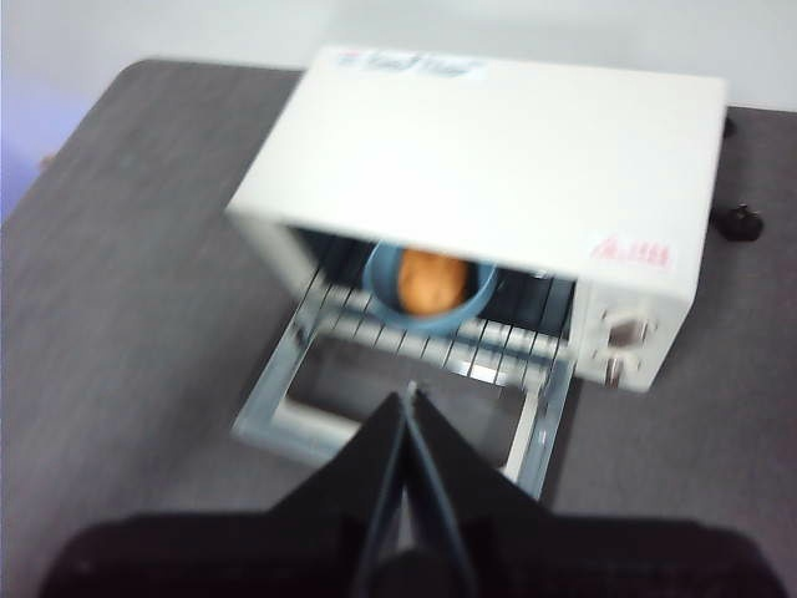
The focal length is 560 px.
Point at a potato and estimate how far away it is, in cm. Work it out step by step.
Location: (432, 283)
Opposite edges: (397, 279), (466, 291)
Span in pixels = √((466 - 397)² + (291 - 279)²) = 70 px
Physical span ≈ 6.1 cm
Depth = focal length × physical span / span in pixels = 560 × 6.1 / 70 = 48.8 cm
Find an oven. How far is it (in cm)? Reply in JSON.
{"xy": [497, 163], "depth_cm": 42.4}
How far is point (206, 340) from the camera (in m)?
0.645
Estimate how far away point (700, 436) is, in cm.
49.9
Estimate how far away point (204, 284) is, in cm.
68.6
